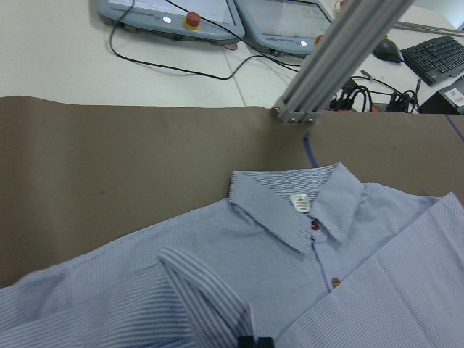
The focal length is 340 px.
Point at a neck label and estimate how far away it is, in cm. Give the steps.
Location: (299, 202)
Opposite edges: (299, 193), (299, 212)
Apparent size = 212 − 193 = 19 px
Real size ≈ 2.5 cm
Depth = focal length × real size ÷ apparent size = 340 × 2.5 ÷ 19 = 44.7 cm
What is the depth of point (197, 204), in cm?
37.3
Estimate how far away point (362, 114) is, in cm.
60.9
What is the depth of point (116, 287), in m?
0.257
